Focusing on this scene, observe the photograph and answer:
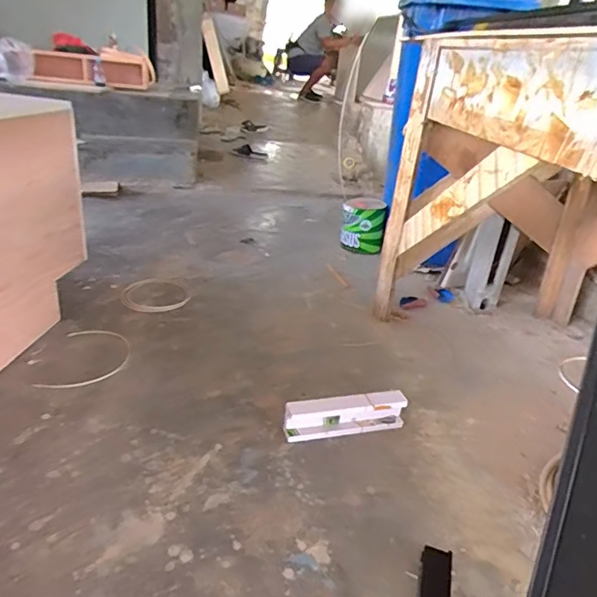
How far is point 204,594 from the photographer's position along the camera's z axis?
74.7 cm

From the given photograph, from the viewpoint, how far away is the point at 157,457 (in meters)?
0.98

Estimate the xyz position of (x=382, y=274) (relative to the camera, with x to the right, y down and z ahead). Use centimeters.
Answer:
(25.8, -7.2, 150.2)

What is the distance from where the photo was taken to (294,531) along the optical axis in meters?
0.86

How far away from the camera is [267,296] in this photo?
1629 mm

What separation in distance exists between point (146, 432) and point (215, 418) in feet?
0.49

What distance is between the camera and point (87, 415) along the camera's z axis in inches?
41.84

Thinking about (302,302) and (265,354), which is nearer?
(265,354)

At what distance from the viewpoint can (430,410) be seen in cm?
118.2

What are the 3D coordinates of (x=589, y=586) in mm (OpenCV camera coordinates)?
(174, 173, 294)

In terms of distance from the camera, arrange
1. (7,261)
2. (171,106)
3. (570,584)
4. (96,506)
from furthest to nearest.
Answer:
(171,106) > (7,261) > (96,506) > (570,584)

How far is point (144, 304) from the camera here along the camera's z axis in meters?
1.51

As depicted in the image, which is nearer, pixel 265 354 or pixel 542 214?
pixel 265 354

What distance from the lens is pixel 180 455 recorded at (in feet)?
3.26

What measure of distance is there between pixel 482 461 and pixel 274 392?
1.599 ft

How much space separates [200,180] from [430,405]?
71.81 inches

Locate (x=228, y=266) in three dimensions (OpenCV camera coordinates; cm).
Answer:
(-25.3, -11.5, 176.5)

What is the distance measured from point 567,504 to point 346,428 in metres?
0.80

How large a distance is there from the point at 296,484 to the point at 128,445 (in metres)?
0.35

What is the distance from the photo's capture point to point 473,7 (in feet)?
4.88

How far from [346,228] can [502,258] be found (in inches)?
24.90

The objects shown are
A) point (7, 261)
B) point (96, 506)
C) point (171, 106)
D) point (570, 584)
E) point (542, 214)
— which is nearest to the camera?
point (570, 584)

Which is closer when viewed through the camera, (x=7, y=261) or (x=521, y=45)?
(x=521, y=45)
